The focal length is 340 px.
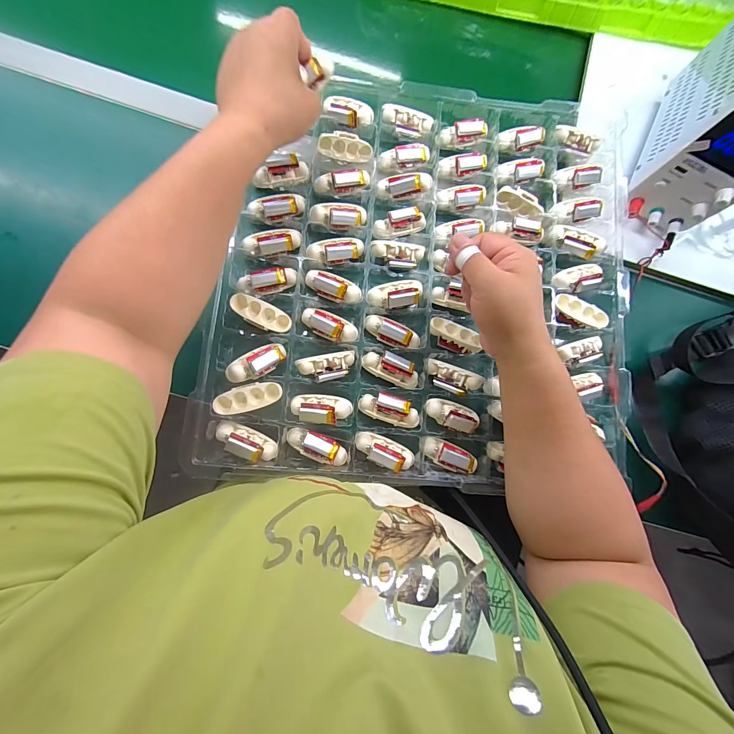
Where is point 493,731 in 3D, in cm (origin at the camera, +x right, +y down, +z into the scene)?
(6.2, 17.9, 16.6)

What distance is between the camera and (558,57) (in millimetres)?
511

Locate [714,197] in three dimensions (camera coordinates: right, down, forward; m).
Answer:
(0.373, -0.182, 0.367)

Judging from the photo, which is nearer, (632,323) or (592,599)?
(592,599)

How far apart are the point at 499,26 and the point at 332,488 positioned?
66.2 cm

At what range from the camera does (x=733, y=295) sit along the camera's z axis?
423 mm

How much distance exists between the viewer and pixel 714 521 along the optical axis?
33.3 centimetres

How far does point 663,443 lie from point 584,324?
0.15m

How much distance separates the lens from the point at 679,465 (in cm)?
36.1

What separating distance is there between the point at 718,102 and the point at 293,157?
425mm

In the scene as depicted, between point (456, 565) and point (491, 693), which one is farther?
point (456, 565)

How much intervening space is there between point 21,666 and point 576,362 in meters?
0.45

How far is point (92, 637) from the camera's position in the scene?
12.2 cm

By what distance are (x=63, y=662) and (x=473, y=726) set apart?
181mm

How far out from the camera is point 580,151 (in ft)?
1.35

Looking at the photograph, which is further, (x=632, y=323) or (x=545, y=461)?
(x=632, y=323)

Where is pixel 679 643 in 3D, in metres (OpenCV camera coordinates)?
(0.209, 0.185, 0.227)

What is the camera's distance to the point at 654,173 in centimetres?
38.2

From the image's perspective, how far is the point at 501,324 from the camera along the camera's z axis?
0.915ft

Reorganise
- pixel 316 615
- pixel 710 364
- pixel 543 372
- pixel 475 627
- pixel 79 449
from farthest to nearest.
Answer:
pixel 710 364 → pixel 543 372 → pixel 475 627 → pixel 316 615 → pixel 79 449

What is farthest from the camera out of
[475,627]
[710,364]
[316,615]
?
[710,364]

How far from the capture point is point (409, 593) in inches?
8.89

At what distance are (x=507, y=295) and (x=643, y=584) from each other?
25.4cm
